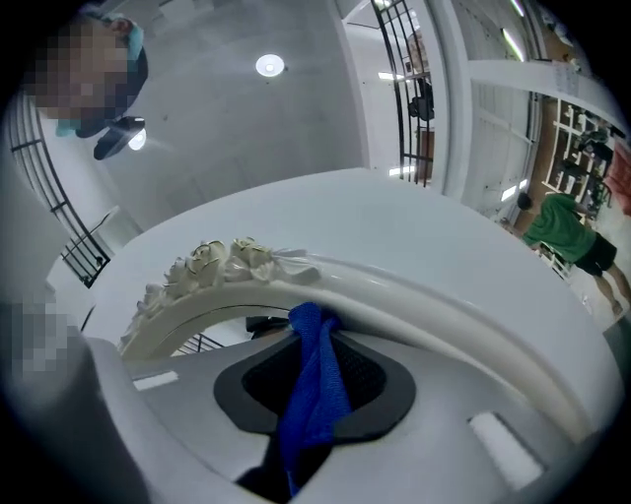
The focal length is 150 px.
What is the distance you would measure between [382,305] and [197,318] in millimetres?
214

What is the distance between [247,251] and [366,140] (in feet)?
13.74

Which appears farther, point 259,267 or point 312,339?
point 259,267

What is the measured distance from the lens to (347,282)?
11.0cm

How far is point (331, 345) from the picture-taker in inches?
3.54

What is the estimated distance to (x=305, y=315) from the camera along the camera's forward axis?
0.10m

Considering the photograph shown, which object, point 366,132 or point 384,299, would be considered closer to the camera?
point 384,299

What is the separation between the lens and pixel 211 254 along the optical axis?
0.507ft

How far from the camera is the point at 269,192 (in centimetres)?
52.5

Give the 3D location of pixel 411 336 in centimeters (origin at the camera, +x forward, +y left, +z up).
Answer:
(7.4, -5.9, -4.9)

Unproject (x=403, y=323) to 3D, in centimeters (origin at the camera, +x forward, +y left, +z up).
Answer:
(7.9, -5.5, -4.2)

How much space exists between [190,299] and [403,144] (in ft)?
11.43

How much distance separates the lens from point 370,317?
0.09m

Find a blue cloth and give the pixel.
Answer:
[317,394]

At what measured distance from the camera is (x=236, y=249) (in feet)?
0.49

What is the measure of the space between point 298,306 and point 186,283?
0.15 meters

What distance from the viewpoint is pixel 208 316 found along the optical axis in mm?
161

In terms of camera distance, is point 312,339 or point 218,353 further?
point 312,339
